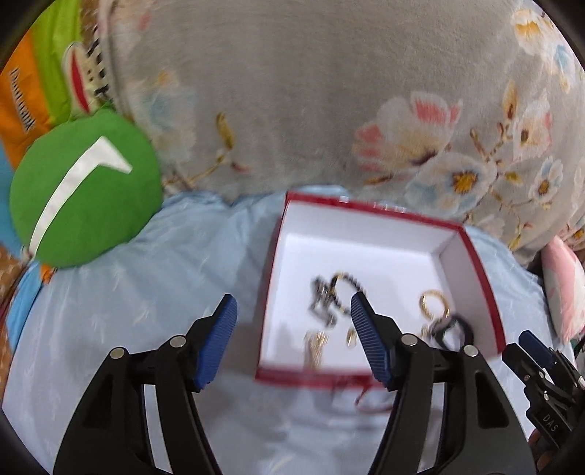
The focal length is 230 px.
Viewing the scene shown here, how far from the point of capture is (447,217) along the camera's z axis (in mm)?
446

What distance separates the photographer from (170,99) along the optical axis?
0.949 ft

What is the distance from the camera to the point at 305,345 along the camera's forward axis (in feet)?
0.85

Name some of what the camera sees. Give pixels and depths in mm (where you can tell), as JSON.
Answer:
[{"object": "black beaded chain", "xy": [325, 296]}, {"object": "green round cushion", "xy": [88, 190]}, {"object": "gold bangle", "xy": [433, 303]}, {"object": "red string", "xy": [374, 410]}, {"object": "grey floral blanket", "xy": [311, 91], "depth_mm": 279}]

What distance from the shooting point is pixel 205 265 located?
32.3cm

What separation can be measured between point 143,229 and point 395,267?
0.48m

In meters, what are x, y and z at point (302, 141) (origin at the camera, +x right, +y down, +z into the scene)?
(0.016, -0.159, 0.352)

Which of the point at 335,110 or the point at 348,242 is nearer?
the point at 335,110

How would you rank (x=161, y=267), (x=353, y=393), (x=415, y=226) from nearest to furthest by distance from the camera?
1. (x=353, y=393)
2. (x=161, y=267)
3. (x=415, y=226)

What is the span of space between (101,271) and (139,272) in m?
0.09

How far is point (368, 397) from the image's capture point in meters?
0.21

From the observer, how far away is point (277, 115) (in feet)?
1.03

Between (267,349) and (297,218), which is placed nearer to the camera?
(267,349)

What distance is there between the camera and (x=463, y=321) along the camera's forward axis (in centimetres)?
25.5

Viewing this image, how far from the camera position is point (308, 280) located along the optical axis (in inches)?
12.99

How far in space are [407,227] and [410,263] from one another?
7.2cm

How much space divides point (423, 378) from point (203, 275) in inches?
12.35

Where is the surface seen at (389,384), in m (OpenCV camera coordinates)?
(0.035, 0.053, 0.063)
